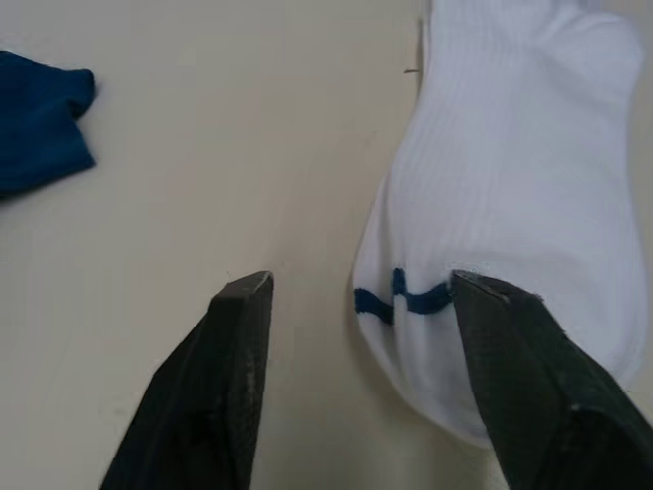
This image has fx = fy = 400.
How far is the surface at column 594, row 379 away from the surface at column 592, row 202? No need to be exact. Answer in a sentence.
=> The 3D distance between the surface at column 594, row 379 and the surface at column 592, row 202 comes to 9cm.
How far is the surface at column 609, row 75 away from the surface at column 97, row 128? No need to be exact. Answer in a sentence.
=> The 3D distance between the surface at column 609, row 75 and the surface at column 97, row 128 comes to 24cm.
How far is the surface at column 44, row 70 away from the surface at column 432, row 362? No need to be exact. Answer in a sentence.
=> The 3D distance between the surface at column 44, row 70 and the surface at column 432, row 362 comes to 23cm.
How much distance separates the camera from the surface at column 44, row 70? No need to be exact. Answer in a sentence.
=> The camera sees the surface at column 44, row 70 at a depth of 20cm.
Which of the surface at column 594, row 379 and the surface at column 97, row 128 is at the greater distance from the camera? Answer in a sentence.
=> Of the surface at column 594, row 379 and the surface at column 97, row 128, the camera is farther from the surface at column 97, row 128.
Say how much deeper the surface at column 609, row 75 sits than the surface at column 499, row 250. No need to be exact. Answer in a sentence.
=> Along the optical axis, the surface at column 609, row 75 is offset behind the surface at column 499, row 250 by 6cm.
